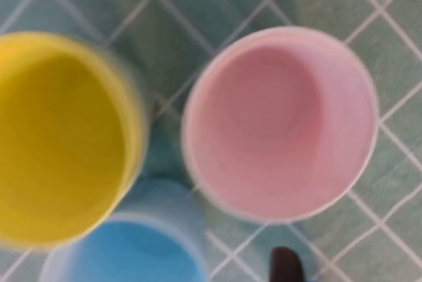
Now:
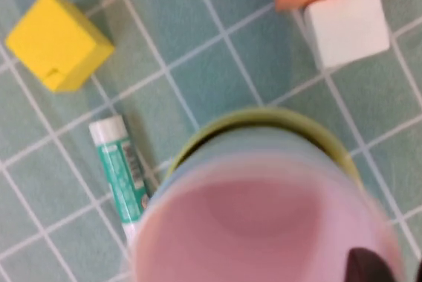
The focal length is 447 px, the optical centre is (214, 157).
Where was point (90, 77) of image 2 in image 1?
out of view
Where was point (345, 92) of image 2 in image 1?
[179, 2]
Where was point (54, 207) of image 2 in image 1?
out of view
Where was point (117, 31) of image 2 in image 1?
out of view
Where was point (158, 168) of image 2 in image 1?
hidden
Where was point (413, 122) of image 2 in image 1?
[256, 11]
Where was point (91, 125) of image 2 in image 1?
out of view
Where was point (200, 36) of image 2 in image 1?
out of view
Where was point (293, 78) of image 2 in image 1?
[122, 3]
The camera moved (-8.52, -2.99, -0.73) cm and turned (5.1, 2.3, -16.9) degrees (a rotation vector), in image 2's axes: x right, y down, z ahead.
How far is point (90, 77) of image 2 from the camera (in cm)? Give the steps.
Same point in image 1: out of view, so can't triangulate
Estimated depth ≈ 27.7 cm
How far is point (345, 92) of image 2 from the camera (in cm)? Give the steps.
Same point in image 1: (179, 2)
Lens distortion: small
Corrected for the turn = (179, 2) rotated by (-5.1, -2.3, 16.9) degrees = (202, 39)
Parallax in x = 202 - 345 = -143 px
Pixels from centre = 202 - 214 = -12 px
Depth = (focal length × move right - pixels from centre × move ahead) / parallax = (447 × (-8.52) - (-12) × (-0.73)) / (-143) = (-3808.44 - 8.76) / (-143) = -3817.2 / (-143) = 26.7 cm
